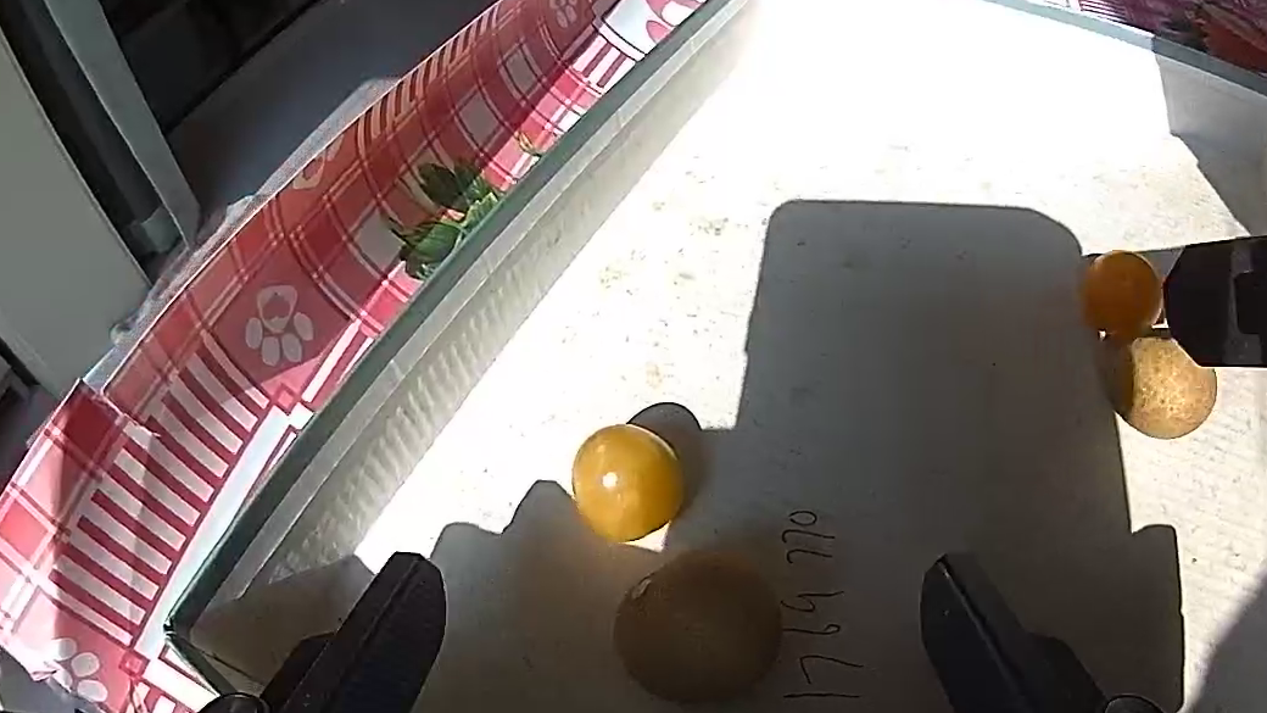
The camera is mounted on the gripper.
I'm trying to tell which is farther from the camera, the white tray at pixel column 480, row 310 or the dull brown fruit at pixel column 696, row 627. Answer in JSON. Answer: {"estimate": "white tray"}
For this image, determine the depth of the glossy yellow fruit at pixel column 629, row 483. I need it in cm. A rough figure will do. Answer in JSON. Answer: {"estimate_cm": 13}
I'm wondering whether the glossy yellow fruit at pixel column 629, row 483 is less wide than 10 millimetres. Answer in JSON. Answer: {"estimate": false}
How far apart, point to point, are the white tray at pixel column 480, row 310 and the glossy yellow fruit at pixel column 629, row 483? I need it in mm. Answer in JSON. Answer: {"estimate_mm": 59}
